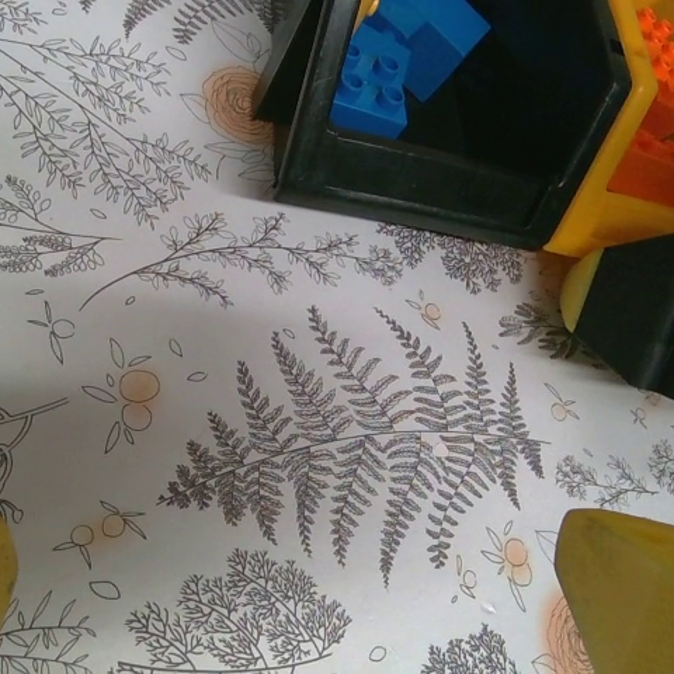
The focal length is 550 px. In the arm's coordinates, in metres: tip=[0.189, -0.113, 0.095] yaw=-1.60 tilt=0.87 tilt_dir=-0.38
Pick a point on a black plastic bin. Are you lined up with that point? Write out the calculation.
Black plastic bin: pixel (424, 174)
Going straight down, the gripper lands at: (179, 539)
Offset right in the picture ≈ 0.073 m
Offset up in the picture ≈ 0.122 m
Picture right, in the arm's axes = (cos(yaw), sin(yaw)) = (cos(-1.60), sin(-1.60)) = (-0.029, -1.000)
Picture up, in the arm's axes = (-sin(yaw), cos(yaw)) = (1.000, -0.029)
Move = offset right × picture right + offset up × picture up = 0.073 × (-0.029, -1.000) + 0.122 × (1.000, -0.029) = (0.120, -0.077) m
New position = tip + move = (0.189, -0.113) + (0.120, -0.077) = (0.309, -0.190) m
Length of the move = √(0.120² + (-0.077)²) = 0.143 m
Lined up (within 0.02 m)? 0.143 ≥ 0.02, so no
